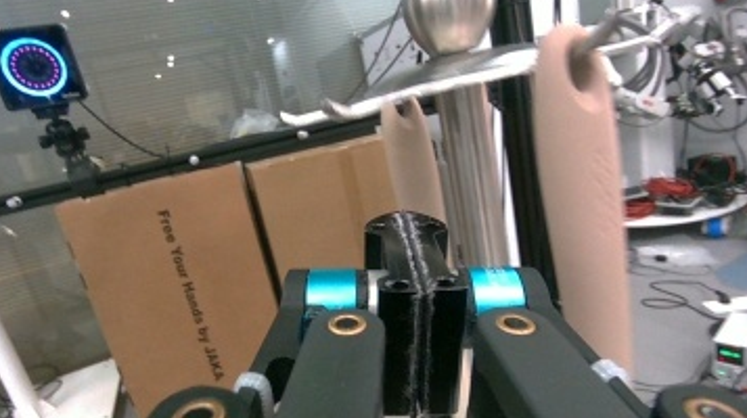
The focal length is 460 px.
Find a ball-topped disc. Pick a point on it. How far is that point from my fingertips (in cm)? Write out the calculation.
Where the fingertips would meet: at (392, 269), depth ~ 11.2 cm
Ball-topped disc: at (448, 11), depth ~ 15.4 cm
Ahead = object depth - fingertip depth = 15.4 - 11.2 = 4.2 cm
Right of the fingertips ~ 2.3 cm
Down from the fingertips ~ -8.5 cm
Distance = sqrt(ahead**2 + right**2 + down**2) = sqrt(4.2**2 + 2.3**2 + (-8.5)**2) = 9.8 cm
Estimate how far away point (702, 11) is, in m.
2.689
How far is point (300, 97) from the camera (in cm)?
263.6
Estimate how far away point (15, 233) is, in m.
2.154
